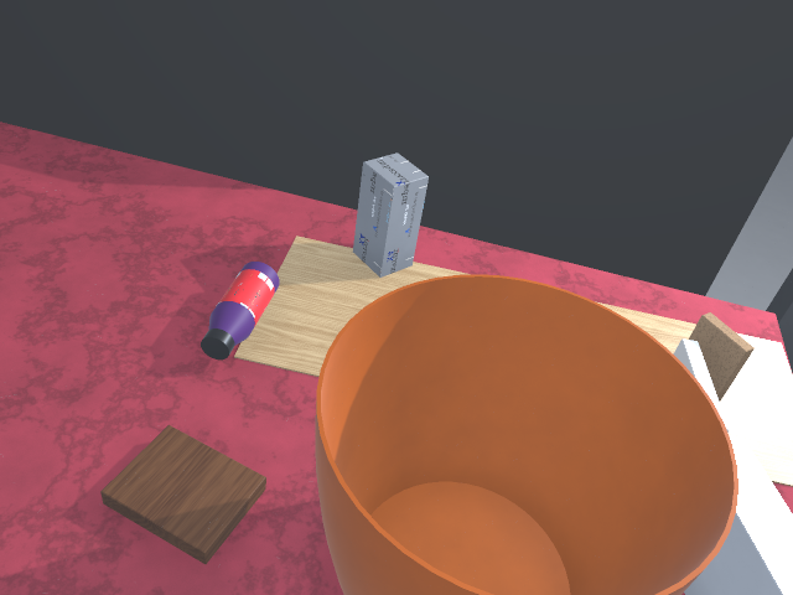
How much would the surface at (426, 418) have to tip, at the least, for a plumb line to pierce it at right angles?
78 degrees

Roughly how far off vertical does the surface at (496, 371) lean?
9 degrees

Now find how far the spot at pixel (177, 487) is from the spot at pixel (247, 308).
20.3cm

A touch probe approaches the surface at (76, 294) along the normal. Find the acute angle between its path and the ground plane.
90 degrees

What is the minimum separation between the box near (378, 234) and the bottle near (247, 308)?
12.2cm

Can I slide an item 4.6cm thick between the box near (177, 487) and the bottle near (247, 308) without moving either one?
yes

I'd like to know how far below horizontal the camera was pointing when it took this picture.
40 degrees

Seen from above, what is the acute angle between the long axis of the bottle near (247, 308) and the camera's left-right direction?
76 degrees

